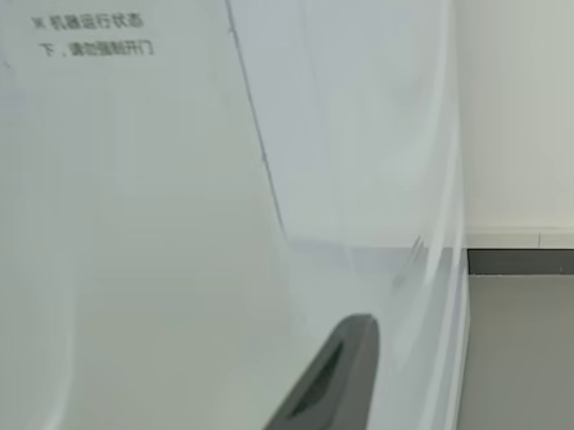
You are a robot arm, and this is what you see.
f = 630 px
Query: When you look at this photo, can you tell me which of the two, the surface at (x=569, y=284) or the surface at (x=529, y=403), is positioned farther away from the camera that took it?
Result: the surface at (x=569, y=284)
Query: Is the surface at (x=19, y=13) nearer the camera than the surface at (x=357, y=239), or is it the reverse?
Result: the surface at (x=19, y=13)
Query: The surface at (x=221, y=48) from the surface at (x=19, y=13), distance?
Result: roughly 2.0 in
Query: distance camera the surface at (x=139, y=357)
Result: roughly 9.7 in
Query: How far off is the surface at (x=357, y=239) from the surface at (x=529, y=403)?
Result: roughly 18.9 in
Query: What's the camera depth reading for the surface at (x=217, y=28)?
Result: roughly 6.9 in
Query: need distance the surface at (x=217, y=28) to the surface at (x=569, y=284)
Result: roughly 30.4 in
Query: Estimate how far from the lens the surface at (x=221, y=48) is.
Result: roughly 7.0 in
